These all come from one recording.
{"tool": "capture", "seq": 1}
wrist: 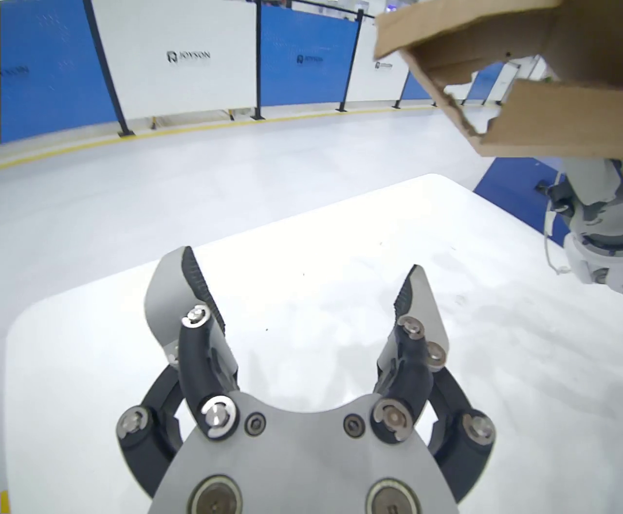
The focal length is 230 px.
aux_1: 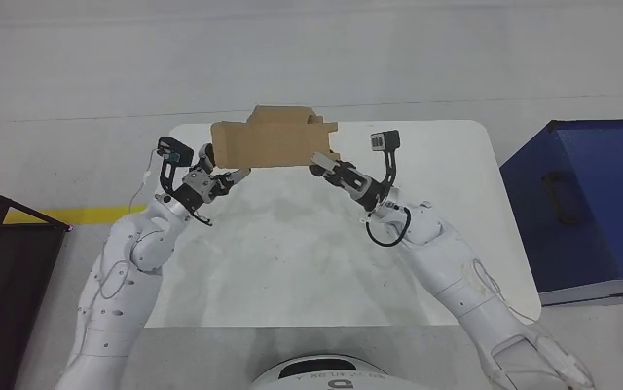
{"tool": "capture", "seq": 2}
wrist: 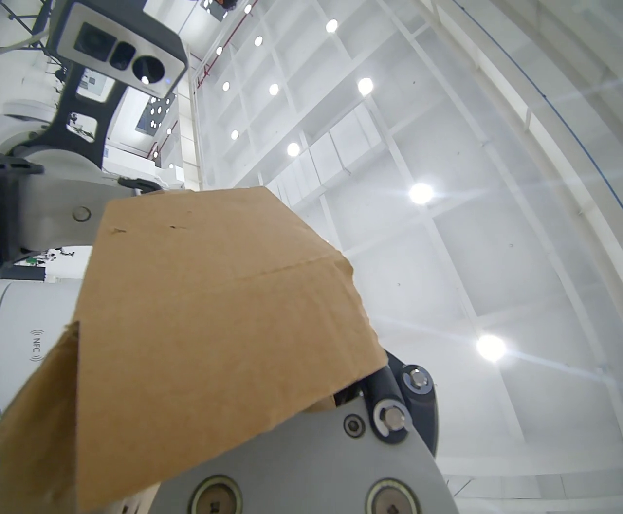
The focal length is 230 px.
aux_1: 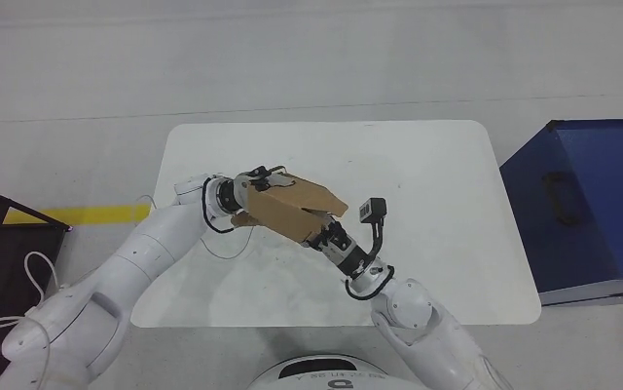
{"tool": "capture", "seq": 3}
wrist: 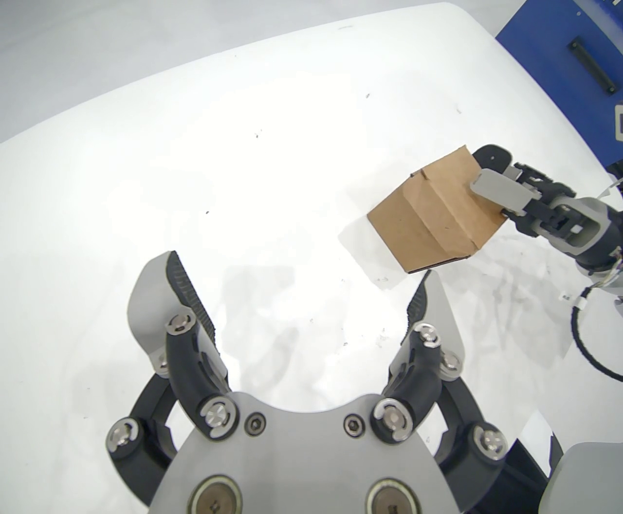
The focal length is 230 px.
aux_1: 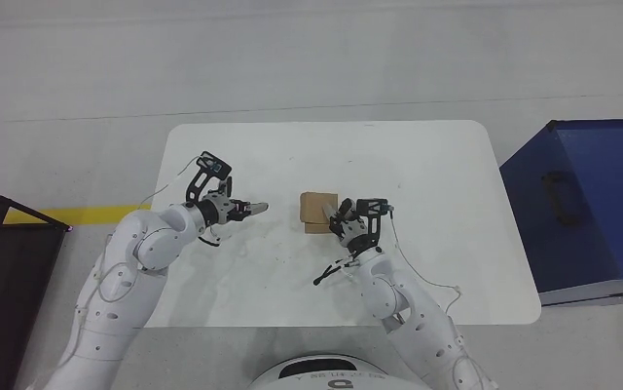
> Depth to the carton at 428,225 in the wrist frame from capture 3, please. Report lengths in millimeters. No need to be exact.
211
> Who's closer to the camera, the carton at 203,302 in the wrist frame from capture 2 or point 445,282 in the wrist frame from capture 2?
carton at 203,302 in the wrist frame from capture 2
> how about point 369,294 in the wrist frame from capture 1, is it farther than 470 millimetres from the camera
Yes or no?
no
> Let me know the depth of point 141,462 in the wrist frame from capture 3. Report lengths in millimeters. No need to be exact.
58
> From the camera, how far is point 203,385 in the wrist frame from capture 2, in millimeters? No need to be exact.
56
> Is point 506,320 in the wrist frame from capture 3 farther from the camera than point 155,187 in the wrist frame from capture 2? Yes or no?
yes
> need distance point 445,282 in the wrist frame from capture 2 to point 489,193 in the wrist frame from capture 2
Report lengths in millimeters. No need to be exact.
1488
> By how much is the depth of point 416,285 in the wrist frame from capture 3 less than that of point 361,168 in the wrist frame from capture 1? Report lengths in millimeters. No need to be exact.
1969
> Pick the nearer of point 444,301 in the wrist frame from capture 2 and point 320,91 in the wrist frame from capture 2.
point 444,301 in the wrist frame from capture 2
